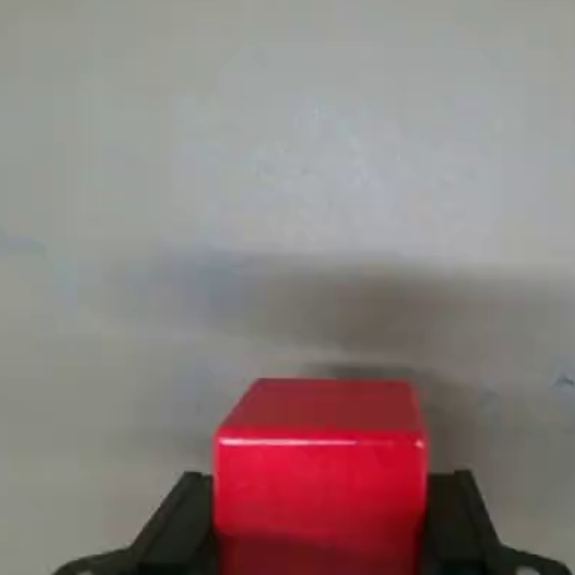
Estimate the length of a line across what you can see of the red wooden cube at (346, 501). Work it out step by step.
Actual size: about 4.5 cm
Edges: (212, 497), (425, 504)
Size in the image = sqrt((425 - 212)^2 + (504 - 497)^2) = 213 px
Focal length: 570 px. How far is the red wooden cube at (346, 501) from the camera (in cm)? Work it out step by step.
Distance = focal length * actual size / size in the image = 570 * 4.5 / 213 = 12.0 cm
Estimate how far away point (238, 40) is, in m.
0.216
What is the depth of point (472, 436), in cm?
23.3
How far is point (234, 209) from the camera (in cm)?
22.4
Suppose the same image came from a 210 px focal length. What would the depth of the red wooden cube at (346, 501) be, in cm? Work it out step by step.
Distance = focal length * actual size / size in the image = 210 * 4.5 / 213 = 4.4 cm
